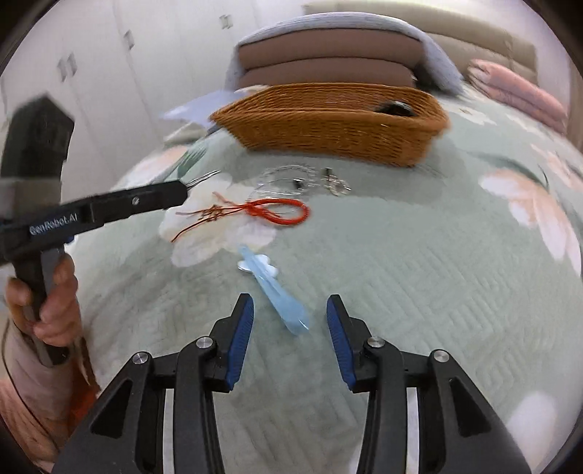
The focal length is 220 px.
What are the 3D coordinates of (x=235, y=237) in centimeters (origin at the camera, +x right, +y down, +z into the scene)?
(-4.5, -0.4, 17.9)

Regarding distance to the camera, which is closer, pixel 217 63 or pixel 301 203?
pixel 301 203

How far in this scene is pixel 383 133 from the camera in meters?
0.180

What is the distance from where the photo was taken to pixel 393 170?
207mm

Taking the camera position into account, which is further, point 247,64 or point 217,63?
point 217,63

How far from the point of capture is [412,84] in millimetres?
472

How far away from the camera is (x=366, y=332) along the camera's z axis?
0.084 meters

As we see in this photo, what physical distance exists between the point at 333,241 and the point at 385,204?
6.0 cm

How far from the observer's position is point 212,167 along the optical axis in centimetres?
28.3

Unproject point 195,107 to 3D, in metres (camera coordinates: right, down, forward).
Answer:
(-0.235, -0.335, 0.445)

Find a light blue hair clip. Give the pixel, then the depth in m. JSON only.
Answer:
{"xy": [277, 292], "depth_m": 0.135}

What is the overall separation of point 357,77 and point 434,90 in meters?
0.319

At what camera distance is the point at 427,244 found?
0.140m

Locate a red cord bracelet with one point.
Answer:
(281, 212)

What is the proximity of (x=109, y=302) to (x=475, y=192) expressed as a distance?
374 millimetres

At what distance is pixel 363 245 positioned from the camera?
0.493 ft

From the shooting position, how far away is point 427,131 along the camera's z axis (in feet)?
0.502

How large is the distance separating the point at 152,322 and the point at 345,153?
24.6cm

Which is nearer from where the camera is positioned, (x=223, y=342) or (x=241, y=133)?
(x=223, y=342)
